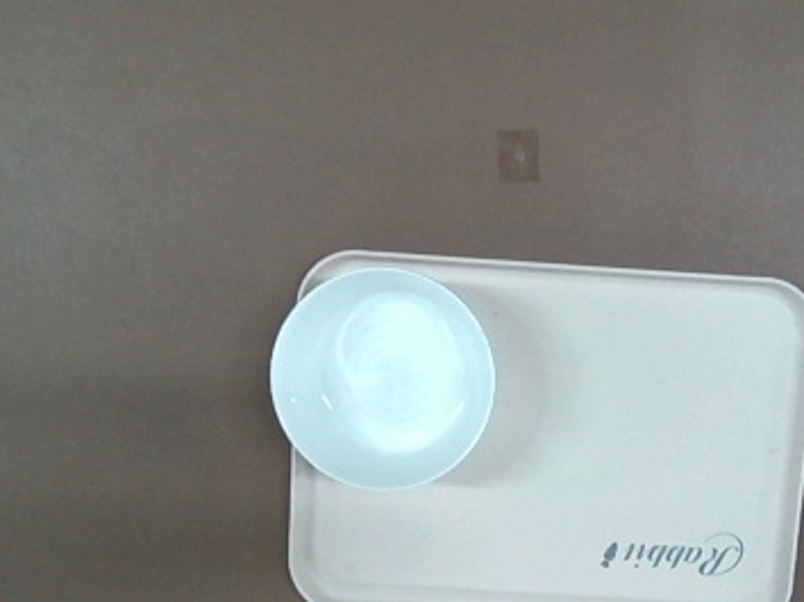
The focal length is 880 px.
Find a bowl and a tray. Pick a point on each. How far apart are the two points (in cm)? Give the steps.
Bowl: at (382, 373), depth: about 50.6 cm
Tray: at (625, 498), depth: about 53.5 cm
Difference across the image: about 16.1 cm
Depth difference = 53.5 - 50.6 = 2.9 cm
Straight-line distance = sqrt(difference across the image^2 + depth difference^2) = sqrt(16.1^2 + 2.9^2) = 16.4 cm
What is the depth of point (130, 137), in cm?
50.4
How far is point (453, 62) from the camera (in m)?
0.501
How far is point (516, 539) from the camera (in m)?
0.537
